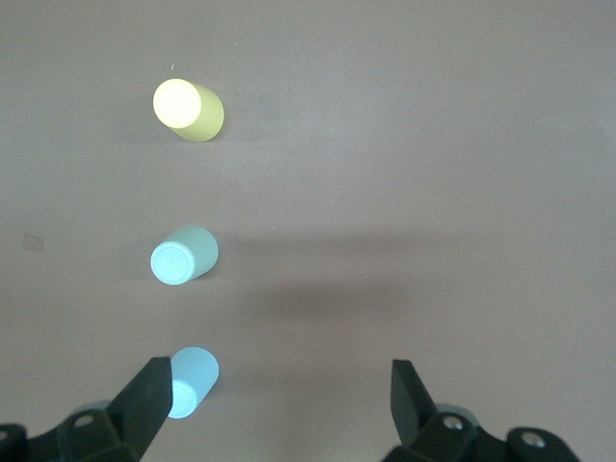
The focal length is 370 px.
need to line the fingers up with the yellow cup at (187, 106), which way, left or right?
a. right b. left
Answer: b
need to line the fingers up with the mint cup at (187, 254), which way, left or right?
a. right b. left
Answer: b
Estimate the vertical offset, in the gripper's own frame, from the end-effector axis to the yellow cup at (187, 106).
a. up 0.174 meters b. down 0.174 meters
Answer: a
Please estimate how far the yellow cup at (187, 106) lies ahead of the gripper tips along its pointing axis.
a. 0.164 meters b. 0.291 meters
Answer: b
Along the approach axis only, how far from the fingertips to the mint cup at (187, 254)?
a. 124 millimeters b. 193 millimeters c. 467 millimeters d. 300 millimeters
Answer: d
